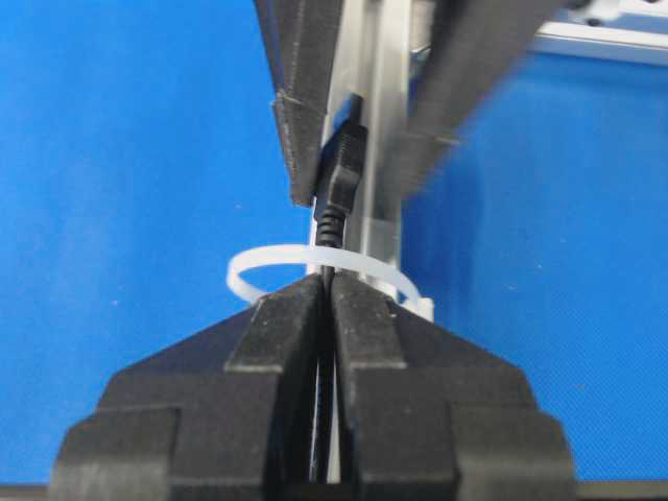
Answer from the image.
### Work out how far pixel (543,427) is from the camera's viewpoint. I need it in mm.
79 mm.

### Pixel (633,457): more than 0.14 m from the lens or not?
Yes.

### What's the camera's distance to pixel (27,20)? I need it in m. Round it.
0.28 m.

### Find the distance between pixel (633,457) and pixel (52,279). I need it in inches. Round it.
8 in.

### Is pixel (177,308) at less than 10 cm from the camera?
No.

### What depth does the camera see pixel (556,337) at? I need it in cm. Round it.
23 cm.

